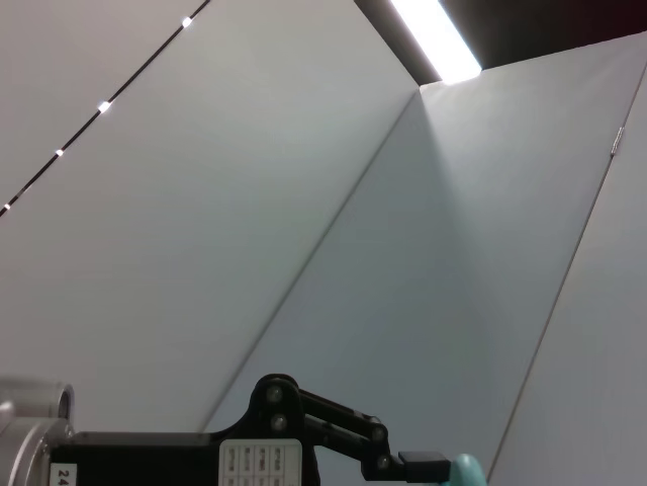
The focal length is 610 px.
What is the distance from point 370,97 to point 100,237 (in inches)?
19.27

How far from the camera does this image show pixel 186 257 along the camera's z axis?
803 mm

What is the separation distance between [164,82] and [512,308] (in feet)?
1.708

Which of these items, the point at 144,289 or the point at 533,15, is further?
the point at 533,15

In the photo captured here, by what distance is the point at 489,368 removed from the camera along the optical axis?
58.6 cm

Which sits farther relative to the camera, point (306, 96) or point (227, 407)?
point (306, 96)

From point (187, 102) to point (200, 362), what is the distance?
0.345m

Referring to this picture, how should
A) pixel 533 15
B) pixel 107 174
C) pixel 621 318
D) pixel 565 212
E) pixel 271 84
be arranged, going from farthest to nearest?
pixel 533 15 > pixel 271 84 > pixel 107 174 > pixel 565 212 > pixel 621 318

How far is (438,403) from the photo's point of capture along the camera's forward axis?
59.5 centimetres

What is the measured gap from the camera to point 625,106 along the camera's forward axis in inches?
28.19

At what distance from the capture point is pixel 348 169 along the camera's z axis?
0.967 meters

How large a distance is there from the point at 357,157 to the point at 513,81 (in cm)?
25.7

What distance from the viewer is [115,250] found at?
29.70 inches

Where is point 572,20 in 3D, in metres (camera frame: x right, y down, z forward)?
(0.778, -0.719, 1.986)

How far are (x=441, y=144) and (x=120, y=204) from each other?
45.6cm

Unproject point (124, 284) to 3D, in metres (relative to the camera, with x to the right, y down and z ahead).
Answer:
(-0.253, 0.048, 0.757)

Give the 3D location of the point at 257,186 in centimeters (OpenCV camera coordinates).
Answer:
(-10.4, -8.2, 87.1)

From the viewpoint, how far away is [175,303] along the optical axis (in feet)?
2.594

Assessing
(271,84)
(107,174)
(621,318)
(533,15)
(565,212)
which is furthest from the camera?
(533,15)

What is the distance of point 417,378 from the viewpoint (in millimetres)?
631

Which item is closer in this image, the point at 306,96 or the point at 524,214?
the point at 524,214

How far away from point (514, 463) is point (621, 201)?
0.289m

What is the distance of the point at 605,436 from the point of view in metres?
0.479
